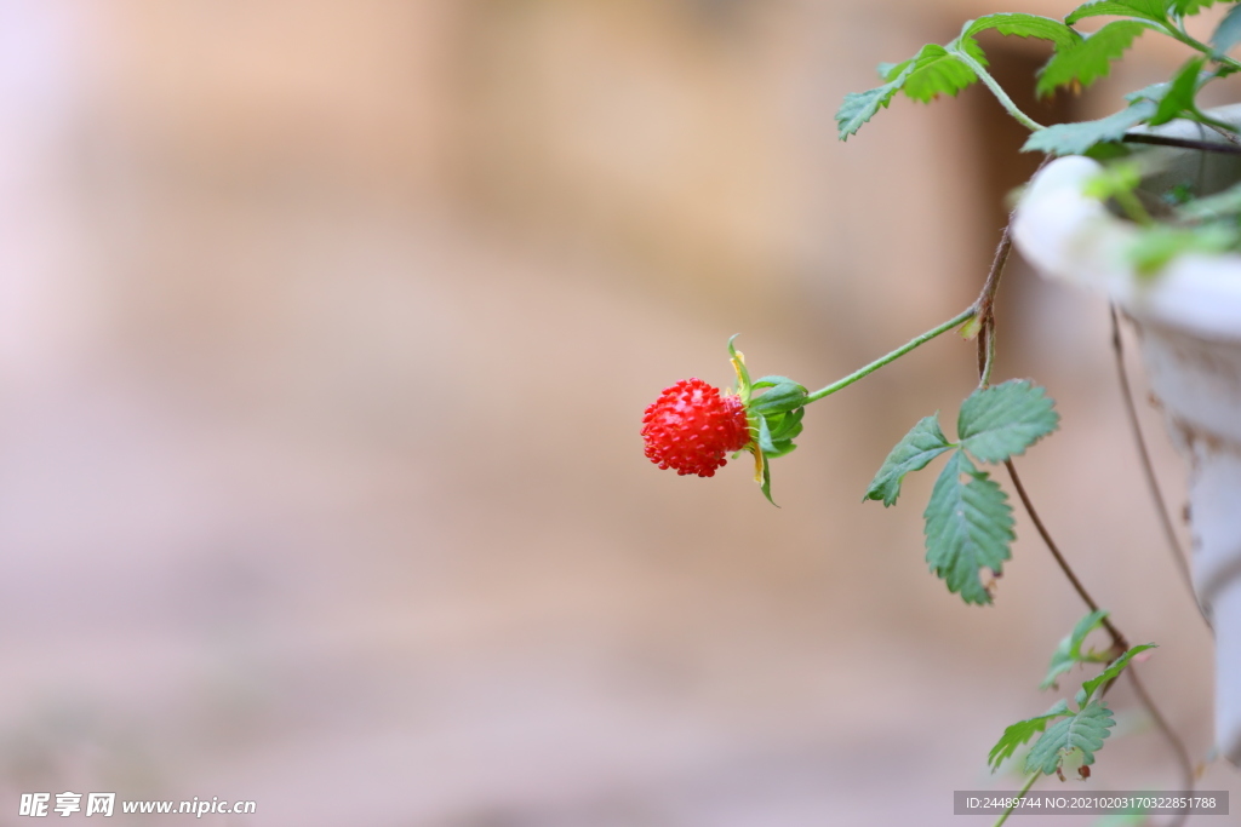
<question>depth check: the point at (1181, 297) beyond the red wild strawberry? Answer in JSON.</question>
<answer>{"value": false}</answer>
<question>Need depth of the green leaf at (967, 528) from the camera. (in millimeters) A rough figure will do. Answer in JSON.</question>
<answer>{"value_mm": 166}</answer>
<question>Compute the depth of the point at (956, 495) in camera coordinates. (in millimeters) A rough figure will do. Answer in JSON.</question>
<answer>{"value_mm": 168}</answer>
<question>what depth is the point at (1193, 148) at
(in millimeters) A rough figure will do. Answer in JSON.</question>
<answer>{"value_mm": 168}</answer>
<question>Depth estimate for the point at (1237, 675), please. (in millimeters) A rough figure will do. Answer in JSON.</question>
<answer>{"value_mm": 156}</answer>
